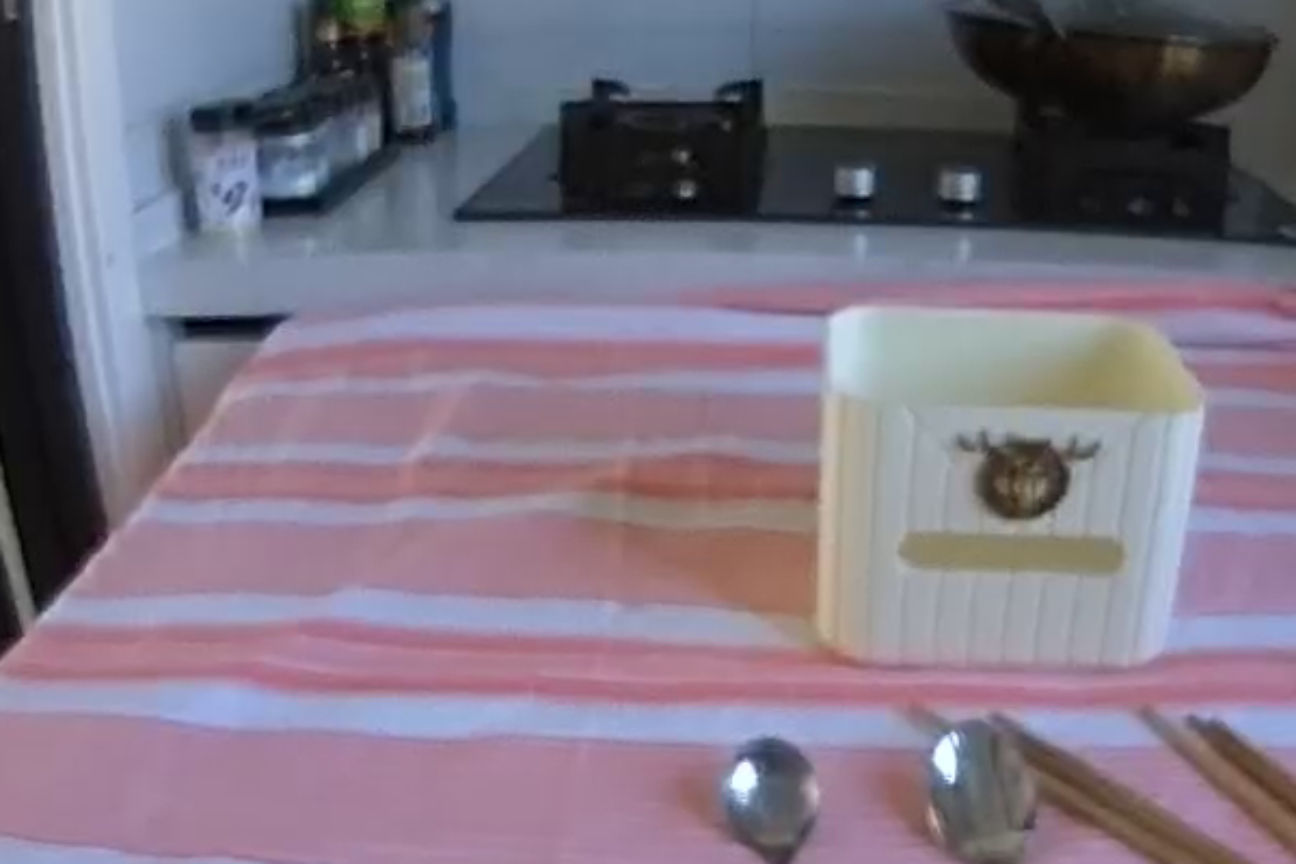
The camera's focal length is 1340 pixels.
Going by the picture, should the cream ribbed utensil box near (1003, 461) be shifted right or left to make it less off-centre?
left
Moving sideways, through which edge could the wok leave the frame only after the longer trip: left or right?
left
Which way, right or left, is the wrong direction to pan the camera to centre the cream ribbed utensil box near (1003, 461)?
left
